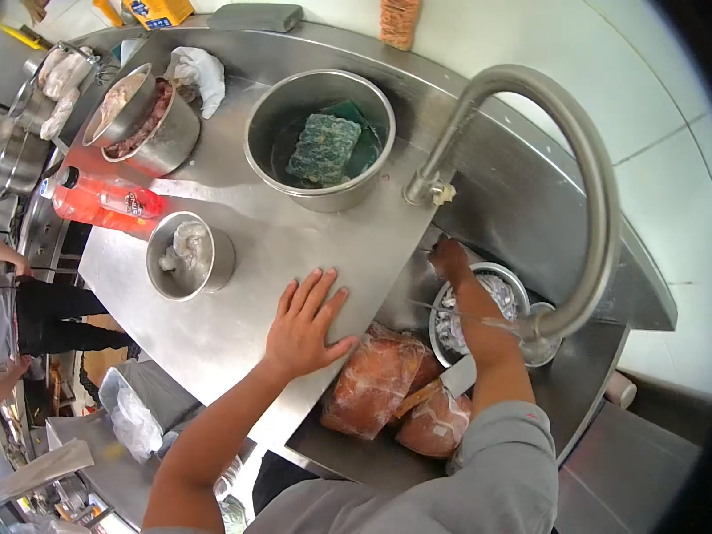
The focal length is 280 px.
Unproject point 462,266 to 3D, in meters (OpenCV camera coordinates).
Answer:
(0.207, -0.002, 0.505)

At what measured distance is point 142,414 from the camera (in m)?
0.693

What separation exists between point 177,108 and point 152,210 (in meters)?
0.183

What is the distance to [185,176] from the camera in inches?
15.94

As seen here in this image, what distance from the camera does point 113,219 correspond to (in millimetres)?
334

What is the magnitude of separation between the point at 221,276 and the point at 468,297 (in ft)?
1.342

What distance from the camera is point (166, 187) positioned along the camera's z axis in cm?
39.9

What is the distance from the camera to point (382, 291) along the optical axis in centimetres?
39.3

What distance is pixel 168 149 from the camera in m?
0.341

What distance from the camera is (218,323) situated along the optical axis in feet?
1.285

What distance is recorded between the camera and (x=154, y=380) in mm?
824

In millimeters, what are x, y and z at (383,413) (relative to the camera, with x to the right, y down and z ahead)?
(61, 286, 484)

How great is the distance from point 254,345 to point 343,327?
141 millimetres

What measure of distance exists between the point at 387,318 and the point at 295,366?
38.5 centimetres

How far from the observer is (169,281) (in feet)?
1.141

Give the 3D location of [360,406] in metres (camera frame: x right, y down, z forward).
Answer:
(0.013, 0.267, 0.480)

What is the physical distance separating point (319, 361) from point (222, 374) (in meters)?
0.173

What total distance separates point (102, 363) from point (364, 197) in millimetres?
1943
